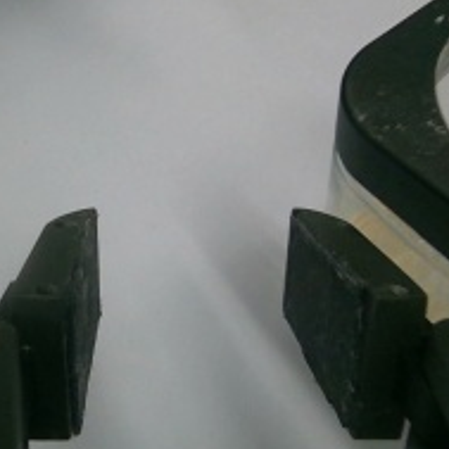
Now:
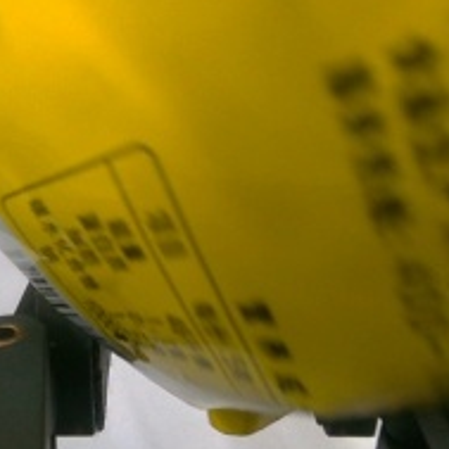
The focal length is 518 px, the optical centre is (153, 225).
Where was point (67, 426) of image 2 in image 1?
on the gripper
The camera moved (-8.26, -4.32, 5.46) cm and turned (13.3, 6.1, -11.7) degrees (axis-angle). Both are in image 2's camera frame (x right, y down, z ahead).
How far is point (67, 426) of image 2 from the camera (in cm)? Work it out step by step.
Same point in image 1: it moves with the camera, so can't triangulate
Depth by eye ≈ 8.1 cm
